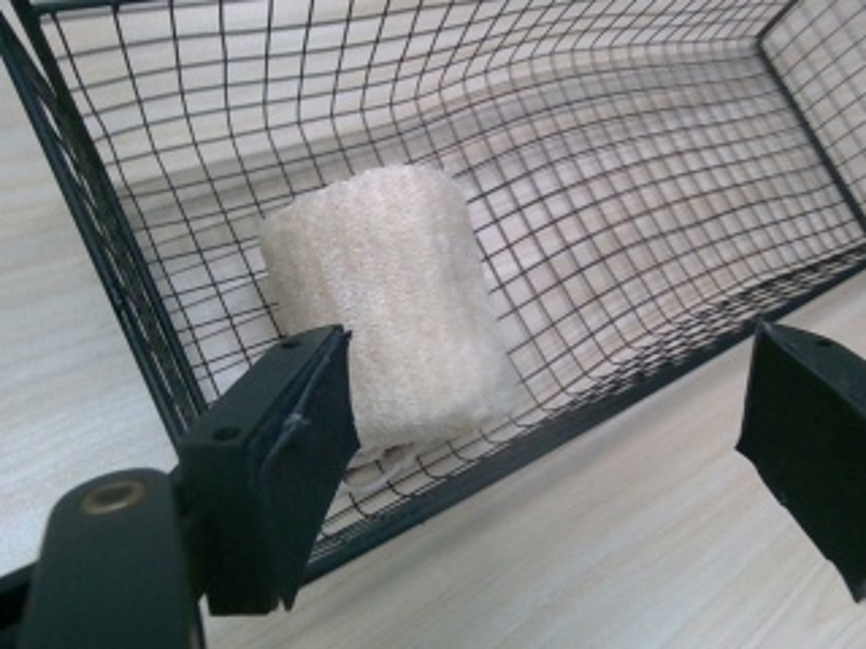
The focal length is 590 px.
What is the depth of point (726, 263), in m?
0.30
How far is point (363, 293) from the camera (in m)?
0.16
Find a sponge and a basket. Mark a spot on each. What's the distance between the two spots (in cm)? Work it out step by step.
Sponge: at (372, 252), depth ≈ 16.4 cm
Basket: at (702, 150), depth ≈ 31.6 cm
Difference in the image plane ≈ 16.4 cm
Depth difference = 31.6 − 16.4 = 15.2 cm
Total distance = √(difference in the image plane² + depth difference²) = √(16.4² + 15.2²) = 22.4 cm
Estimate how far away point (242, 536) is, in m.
0.07
